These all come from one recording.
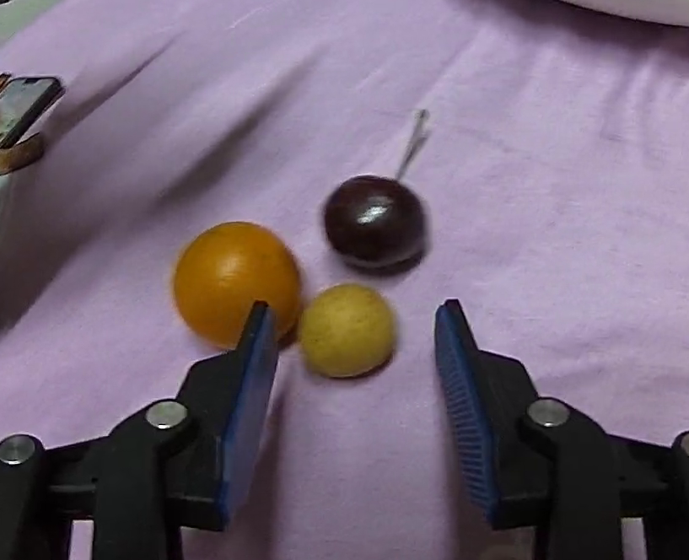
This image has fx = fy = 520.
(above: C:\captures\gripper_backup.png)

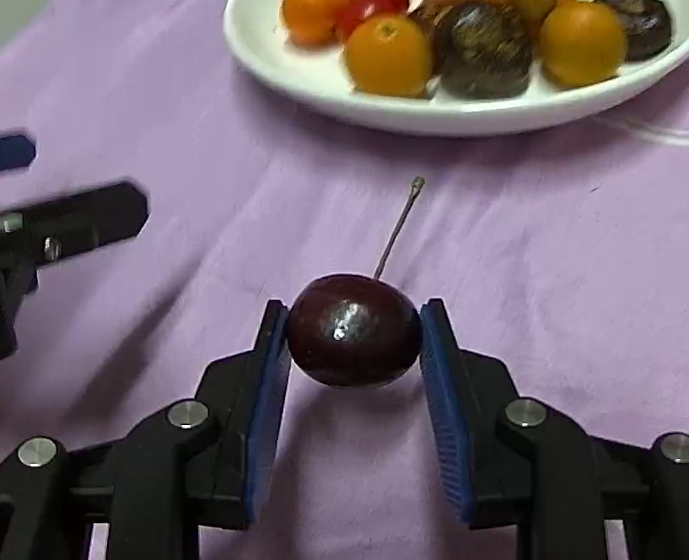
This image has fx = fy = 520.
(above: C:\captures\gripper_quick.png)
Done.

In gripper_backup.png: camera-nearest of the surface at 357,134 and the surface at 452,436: surface at 452,436
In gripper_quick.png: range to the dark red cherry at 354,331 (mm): 111
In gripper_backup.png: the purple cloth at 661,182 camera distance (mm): 142
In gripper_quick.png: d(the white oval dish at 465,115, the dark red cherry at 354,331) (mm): 88
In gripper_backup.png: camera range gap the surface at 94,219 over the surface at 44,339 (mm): 27
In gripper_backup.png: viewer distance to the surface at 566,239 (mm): 143
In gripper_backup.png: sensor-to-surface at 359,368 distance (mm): 132
